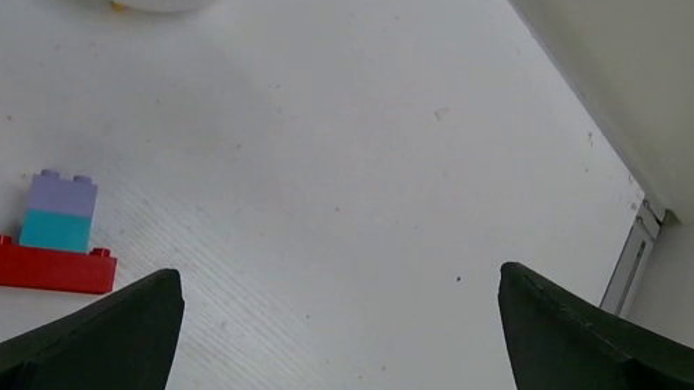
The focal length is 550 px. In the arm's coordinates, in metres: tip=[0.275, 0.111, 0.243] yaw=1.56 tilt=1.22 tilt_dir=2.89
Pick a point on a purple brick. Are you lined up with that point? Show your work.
Purple brick: pixel (56, 195)
Spot straight below the gripper: (154, 324)
Gap right in the picture ≈ -0.063 m
Gap up in the picture ≈ 0.063 m
Picture right, in the arm's axes = (cos(yaw), sin(yaw)) = (cos(1.56), sin(1.56)) = (0.011, 1.000)
Picture up, in the arm's axes = (-sin(yaw), cos(yaw)) = (-1.000, 0.011)
Move = gap right * picture right + gap up * picture up = -0.063 * (0.011, 1.000) + 0.063 * (-1.000, 0.011) = (-0.064, -0.062) m
New position = tip + move = (0.275, 0.111) + (-0.064, -0.062) = (0.211, 0.049) m
Length of the move = sqrt((-0.064)^2 + (-0.062)^2) = 0.089 m
Lined up (within 0.02 m)? 0.089 >= 0.02, so no
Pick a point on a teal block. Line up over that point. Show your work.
Teal block: pixel (46, 229)
Spot straight below the gripper: (154, 324)
Gap right in the picture ≈ -0.065 m
Gap up in the picture ≈ 0.044 m
Picture right, in the arm's axes = (cos(yaw), sin(yaw)) = (cos(1.56), sin(1.56)) = (0.011, 1.000)
Picture up, in the arm's axes = (-sin(yaw), cos(yaw)) = (-1.000, 0.011)
Move = gap right * picture right + gap up * picture up = -0.065 * (0.011, 1.000) + 0.044 * (-1.000, 0.011) = (-0.045, -0.065) m
New position = tip + move = (0.275, 0.111) + (-0.045, -0.065) = (0.230, 0.046) m
Length of the move = sqrt((-0.045)^2 + (-0.065)^2) = 0.079 m
Lined up before the move (within 0.02 m)? 0.079 >= 0.02, so no
